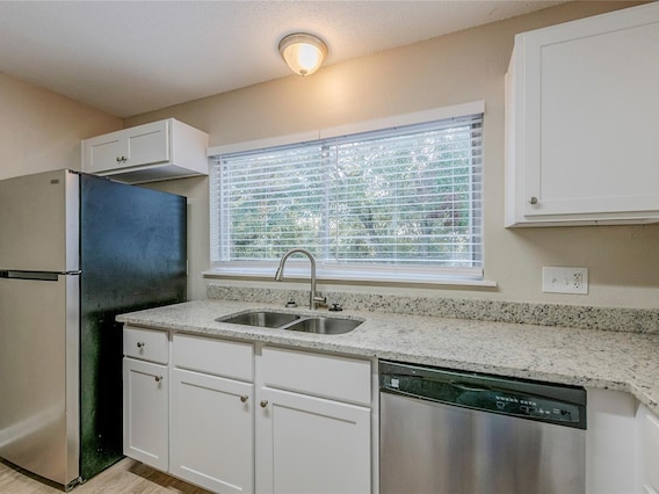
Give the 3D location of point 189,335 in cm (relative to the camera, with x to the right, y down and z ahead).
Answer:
(-67, 43, 156)

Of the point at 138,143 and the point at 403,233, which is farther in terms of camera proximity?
the point at 138,143

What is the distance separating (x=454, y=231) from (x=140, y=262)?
184cm

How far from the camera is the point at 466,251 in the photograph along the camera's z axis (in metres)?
1.65

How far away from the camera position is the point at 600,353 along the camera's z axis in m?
1.07

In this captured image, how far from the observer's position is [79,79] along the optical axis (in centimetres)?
214

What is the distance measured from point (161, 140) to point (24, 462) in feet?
6.43

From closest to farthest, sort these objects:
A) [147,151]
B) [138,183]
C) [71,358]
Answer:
[71,358], [147,151], [138,183]

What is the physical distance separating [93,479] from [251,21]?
8.17 ft

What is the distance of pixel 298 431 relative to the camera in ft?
4.25

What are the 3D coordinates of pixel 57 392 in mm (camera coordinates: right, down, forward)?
(-1364, 731, 1634)

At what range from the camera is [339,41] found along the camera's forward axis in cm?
173

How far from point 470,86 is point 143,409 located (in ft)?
7.87

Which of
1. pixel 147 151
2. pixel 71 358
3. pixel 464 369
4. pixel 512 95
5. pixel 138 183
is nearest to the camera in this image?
pixel 464 369

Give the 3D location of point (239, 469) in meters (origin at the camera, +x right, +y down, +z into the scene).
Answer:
(-0.40, 0.99, 1.43)

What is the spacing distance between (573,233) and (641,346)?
514 millimetres

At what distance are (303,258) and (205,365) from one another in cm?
85

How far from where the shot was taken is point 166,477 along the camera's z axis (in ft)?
5.80

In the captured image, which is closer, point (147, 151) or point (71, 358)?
point (71, 358)

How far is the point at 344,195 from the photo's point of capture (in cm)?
194

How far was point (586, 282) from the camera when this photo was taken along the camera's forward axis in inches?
55.6

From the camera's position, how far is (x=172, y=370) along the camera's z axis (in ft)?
5.26

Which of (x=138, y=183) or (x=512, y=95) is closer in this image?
(x=512, y=95)
